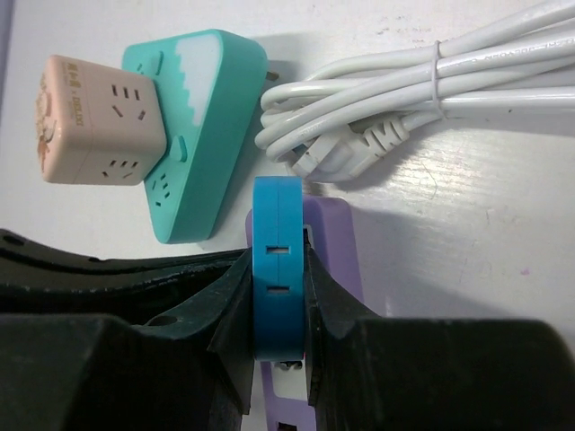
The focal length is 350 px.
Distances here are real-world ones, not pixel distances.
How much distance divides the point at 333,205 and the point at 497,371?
132 millimetres

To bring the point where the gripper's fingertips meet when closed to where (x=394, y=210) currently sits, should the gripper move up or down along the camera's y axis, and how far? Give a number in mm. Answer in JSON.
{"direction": "up", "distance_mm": 20}

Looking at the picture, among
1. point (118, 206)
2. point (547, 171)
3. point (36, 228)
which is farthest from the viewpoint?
point (36, 228)

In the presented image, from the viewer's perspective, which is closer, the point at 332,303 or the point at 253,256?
the point at 332,303

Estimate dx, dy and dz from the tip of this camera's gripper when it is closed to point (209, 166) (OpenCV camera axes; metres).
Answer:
(-0.039, -0.043, 0.034)

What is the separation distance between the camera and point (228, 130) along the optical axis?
17.7 centimetres

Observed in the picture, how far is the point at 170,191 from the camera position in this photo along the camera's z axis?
191mm

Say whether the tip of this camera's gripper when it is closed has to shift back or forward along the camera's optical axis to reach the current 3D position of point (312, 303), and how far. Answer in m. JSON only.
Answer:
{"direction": "back", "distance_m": 0.057}

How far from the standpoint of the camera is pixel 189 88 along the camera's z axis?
0.169 meters

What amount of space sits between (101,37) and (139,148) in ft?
0.612

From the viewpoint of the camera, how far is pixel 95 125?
157 millimetres

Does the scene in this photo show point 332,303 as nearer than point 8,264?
Yes

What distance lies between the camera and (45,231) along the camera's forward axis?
0.352m

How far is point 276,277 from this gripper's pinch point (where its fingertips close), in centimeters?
3.8

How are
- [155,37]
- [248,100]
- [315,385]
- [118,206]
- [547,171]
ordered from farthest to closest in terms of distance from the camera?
[118,206]
[155,37]
[248,100]
[547,171]
[315,385]

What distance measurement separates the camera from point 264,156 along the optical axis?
0.204 m

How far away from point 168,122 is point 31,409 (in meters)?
0.172

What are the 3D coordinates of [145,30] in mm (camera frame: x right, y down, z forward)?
(-113, -138, 263)

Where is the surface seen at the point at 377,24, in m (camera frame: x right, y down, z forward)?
(0.040, -0.090, 0.167)

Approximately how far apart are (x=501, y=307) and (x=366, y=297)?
58 millimetres

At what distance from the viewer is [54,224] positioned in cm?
34.3

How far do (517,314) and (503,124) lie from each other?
0.249 ft

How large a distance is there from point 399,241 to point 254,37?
14.4 cm

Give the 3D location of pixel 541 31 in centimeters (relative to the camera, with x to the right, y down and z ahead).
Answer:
(7.3, -5.4, 10.3)

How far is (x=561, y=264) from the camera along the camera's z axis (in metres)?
0.131

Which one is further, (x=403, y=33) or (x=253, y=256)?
(x=403, y=33)

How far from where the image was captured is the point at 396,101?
5.18 inches
